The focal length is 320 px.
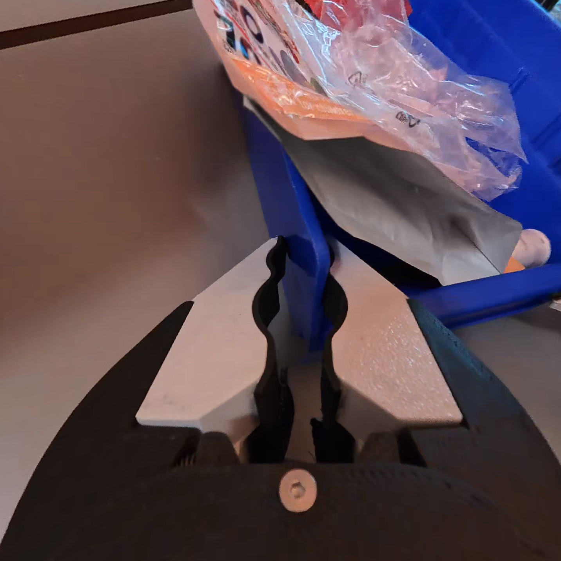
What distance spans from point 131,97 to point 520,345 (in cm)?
33.2

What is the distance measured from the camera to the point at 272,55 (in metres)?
0.13

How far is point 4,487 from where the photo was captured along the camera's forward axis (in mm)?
133

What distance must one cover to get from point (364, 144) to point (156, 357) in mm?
106

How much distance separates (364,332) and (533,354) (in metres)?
0.20

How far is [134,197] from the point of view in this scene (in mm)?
203

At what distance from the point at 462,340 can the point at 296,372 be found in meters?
0.12

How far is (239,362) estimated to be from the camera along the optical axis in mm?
76

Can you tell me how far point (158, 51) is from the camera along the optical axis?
0.895ft

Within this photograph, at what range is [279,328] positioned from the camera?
7.15 inches

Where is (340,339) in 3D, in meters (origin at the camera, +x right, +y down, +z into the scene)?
(0.016, 0.015, 0.081)

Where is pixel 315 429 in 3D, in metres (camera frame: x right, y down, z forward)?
(0.019, 0.075, 0.161)

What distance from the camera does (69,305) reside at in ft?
0.55

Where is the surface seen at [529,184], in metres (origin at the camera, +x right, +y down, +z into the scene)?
(0.177, -0.068, 0.209)

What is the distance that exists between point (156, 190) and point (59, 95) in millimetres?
105

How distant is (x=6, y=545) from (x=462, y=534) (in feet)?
0.22

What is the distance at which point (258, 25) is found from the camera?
0.14 meters

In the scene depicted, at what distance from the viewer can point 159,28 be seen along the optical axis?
28.8 centimetres
